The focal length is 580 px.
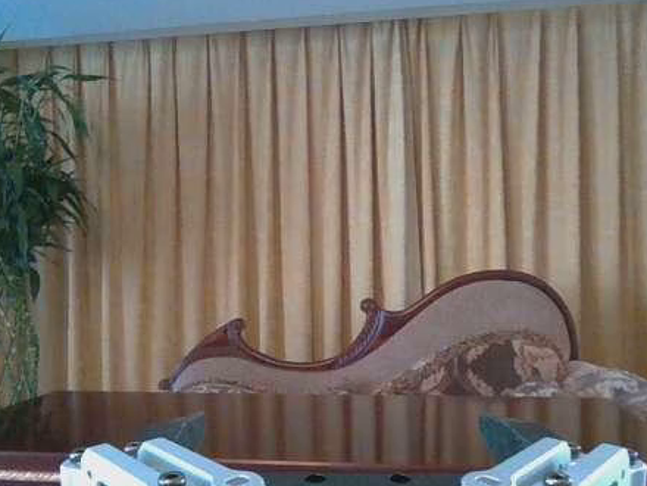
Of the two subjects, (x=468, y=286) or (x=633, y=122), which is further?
(x=633, y=122)

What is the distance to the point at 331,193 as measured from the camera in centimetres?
294.7

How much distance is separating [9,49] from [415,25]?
2202 mm

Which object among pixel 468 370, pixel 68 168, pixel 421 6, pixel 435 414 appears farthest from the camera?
pixel 68 168

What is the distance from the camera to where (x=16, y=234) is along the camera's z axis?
2363mm

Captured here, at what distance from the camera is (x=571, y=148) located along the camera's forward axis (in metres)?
2.834

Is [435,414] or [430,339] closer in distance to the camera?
[435,414]

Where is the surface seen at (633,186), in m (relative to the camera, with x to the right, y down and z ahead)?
(1.490, -0.269, 2.808)

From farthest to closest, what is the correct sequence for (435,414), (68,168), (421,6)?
(68,168)
(421,6)
(435,414)

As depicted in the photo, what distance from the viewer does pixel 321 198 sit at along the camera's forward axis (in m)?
2.968

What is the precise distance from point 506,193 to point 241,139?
136.8 cm

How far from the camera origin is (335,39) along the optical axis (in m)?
3.018

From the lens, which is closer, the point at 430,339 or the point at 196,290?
the point at 430,339

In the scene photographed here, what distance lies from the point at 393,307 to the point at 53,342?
1.850 m

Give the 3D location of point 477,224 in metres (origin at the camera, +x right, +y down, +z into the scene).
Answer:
(0.764, -0.087, 2.891)

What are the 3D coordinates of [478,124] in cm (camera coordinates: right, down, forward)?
(76.9, -58.3, 292.2)

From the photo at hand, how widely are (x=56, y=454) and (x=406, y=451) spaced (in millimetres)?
500

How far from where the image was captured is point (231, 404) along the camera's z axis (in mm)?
1106

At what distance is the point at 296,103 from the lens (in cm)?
300.9

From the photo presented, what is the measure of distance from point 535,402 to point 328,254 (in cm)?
186.8

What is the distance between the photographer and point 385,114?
292.6cm

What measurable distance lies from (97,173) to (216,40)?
37.22 inches

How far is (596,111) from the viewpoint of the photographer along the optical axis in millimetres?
2852
